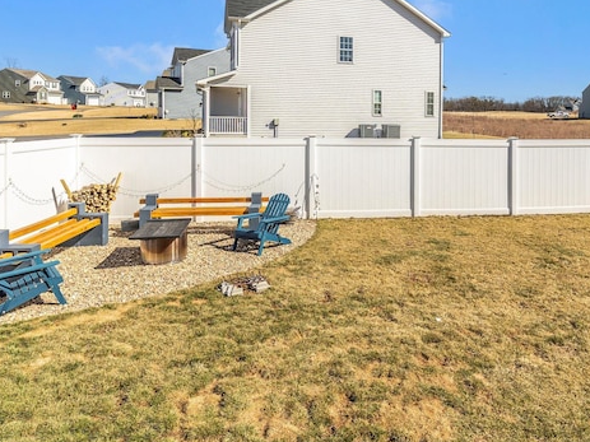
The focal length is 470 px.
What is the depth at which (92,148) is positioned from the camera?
10.7 meters

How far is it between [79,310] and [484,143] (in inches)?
355

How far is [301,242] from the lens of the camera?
8.85 m

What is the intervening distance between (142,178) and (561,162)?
31.8ft

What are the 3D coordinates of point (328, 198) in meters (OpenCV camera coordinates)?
(0.78, -0.53, 10.86)

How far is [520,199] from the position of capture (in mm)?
10896

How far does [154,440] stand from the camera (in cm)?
326

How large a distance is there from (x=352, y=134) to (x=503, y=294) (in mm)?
16976

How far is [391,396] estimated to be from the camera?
3.69 meters

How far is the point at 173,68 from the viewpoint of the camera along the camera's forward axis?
49419 millimetres

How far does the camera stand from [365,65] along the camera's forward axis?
70.3 ft

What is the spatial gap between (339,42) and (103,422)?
20317mm

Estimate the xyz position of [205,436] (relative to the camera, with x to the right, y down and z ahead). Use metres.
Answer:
(-0.59, 1.45, 3.29)

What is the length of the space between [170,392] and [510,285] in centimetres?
457

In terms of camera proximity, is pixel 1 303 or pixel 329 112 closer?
pixel 1 303

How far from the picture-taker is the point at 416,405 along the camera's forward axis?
3547mm

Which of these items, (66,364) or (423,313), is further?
(423,313)

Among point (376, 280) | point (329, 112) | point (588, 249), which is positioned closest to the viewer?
point (376, 280)

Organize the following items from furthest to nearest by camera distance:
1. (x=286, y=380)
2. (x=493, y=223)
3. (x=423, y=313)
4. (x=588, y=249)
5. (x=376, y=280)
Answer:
(x=493, y=223)
(x=588, y=249)
(x=376, y=280)
(x=423, y=313)
(x=286, y=380)

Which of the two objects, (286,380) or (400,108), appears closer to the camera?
(286,380)

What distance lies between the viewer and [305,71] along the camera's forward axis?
69.8 feet

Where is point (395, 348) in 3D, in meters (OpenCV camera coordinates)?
(0.98, 1.22, 4.50)

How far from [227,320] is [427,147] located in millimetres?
7172
